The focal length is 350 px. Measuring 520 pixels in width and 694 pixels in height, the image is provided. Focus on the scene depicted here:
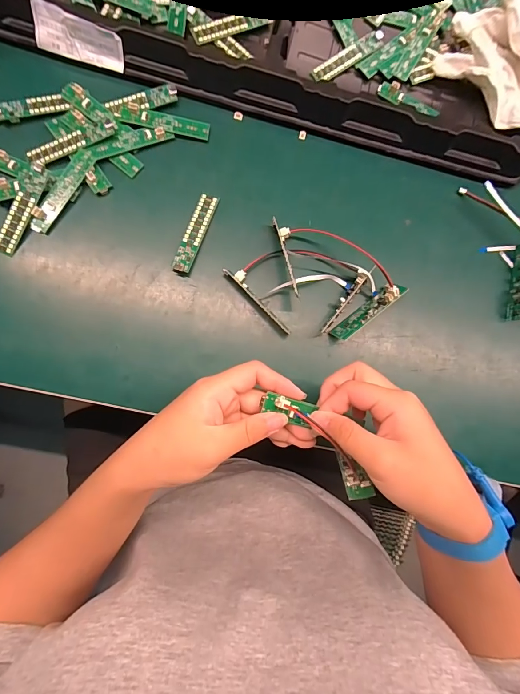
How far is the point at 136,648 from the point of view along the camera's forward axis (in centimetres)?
18.2

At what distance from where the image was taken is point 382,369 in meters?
0.335

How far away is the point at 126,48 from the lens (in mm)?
324

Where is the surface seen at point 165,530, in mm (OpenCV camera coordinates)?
(-79, 153, 291)

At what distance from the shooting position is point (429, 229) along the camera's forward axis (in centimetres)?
35.9

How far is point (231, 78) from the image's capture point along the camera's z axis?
12.91 inches

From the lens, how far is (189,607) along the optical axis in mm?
208

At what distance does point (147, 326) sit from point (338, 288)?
18.5cm

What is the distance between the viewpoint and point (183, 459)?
0.219 metres

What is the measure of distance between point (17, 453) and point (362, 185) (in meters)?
1.090

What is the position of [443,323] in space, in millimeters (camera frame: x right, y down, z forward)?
(185, -24, 352)

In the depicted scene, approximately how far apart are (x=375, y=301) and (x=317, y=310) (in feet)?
0.186

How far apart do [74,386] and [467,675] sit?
33.4 cm

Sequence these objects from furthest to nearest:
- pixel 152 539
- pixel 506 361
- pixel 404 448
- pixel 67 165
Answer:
1. pixel 506 361
2. pixel 67 165
3. pixel 152 539
4. pixel 404 448

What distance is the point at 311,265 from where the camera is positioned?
0.338m

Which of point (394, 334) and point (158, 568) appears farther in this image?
point (394, 334)

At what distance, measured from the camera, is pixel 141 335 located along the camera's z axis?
0.318m

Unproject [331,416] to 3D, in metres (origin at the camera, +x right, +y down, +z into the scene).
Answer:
(0.049, 0.048, 0.240)

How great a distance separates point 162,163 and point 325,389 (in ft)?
0.871

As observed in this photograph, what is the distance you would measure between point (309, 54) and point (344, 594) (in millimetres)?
480

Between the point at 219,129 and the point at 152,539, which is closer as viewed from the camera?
the point at 152,539

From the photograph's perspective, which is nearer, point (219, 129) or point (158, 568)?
point (158, 568)

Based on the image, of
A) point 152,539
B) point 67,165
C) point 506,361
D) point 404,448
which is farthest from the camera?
point 506,361
